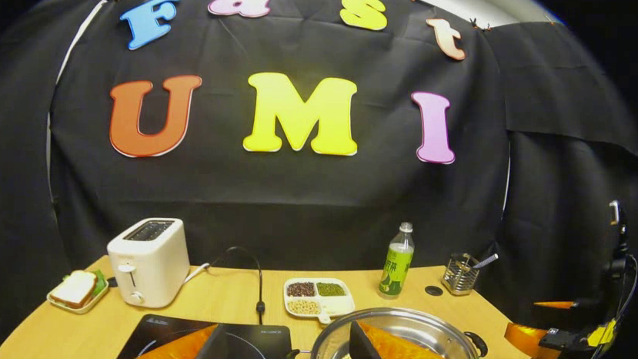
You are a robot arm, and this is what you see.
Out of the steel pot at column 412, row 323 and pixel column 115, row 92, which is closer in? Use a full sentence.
Weighing the steel pot at column 412, row 323 against pixel column 115, row 92 for camera distance, the nearer is the steel pot at column 412, row 323.
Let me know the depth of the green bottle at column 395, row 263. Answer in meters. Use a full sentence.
Relative to the camera, the green bottle at column 395, row 263 sits at a depth of 0.491 meters.
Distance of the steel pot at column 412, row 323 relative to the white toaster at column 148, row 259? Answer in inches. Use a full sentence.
The straight-line distance between the white toaster at column 148, row 259 and the steel pot at column 412, row 323 is 19.5 inches.
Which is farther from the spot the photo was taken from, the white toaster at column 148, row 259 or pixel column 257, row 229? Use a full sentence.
In this photo, of the white toaster at column 148, row 259 and pixel column 257, row 229, the more distant one is pixel column 257, row 229.
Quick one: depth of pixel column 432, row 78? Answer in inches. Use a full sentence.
The distance between the lens and pixel column 432, row 78 is 30.3 inches.
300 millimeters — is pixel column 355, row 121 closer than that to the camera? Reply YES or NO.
NO
